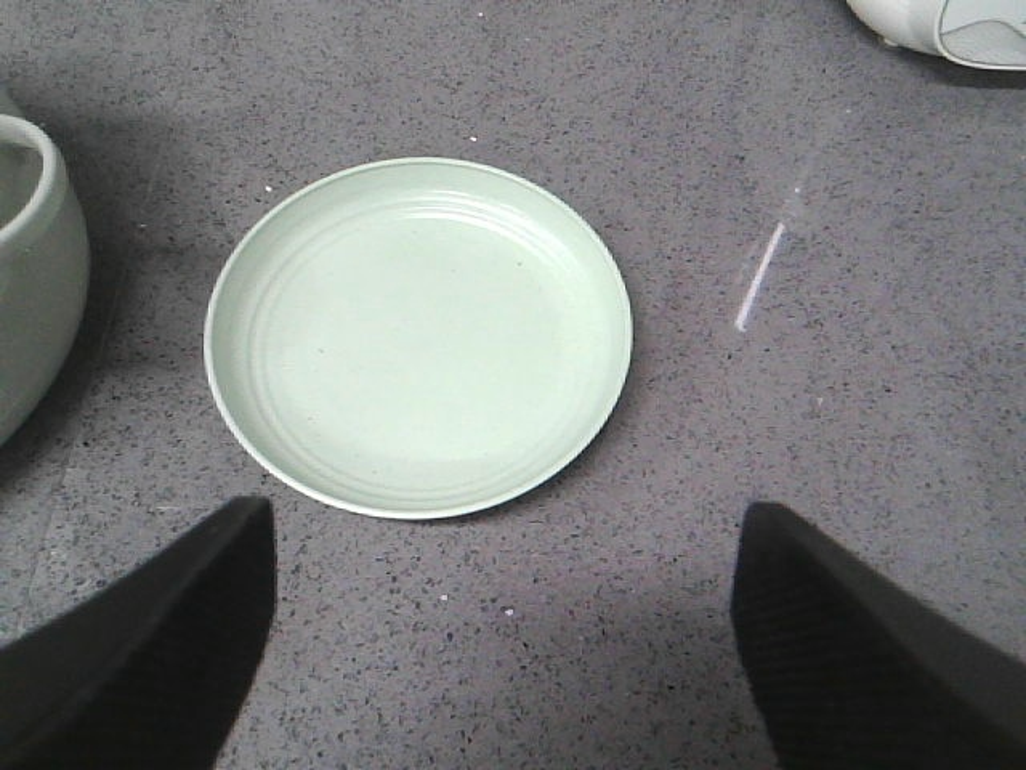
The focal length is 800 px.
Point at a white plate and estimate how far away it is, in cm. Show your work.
Position in the image: (419, 336)
Edges: (206, 338), (630, 338)
Size in the image = 630 - 206 = 424 px
Real size ≈ 19.5 cm
Distance = focal length × real size / size in the image = 800 × 19.5 / 424 = 36.8 cm
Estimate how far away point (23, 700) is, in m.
0.066
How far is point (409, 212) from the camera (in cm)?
42.3
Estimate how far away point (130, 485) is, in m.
0.358
